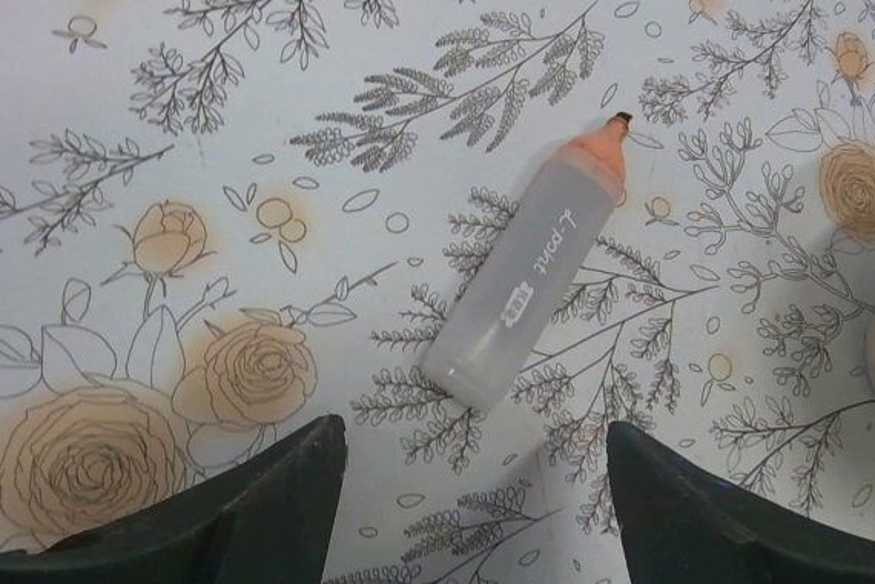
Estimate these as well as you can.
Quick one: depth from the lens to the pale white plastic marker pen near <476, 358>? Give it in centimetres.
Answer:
15.7
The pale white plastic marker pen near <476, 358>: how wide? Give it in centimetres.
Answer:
2.3
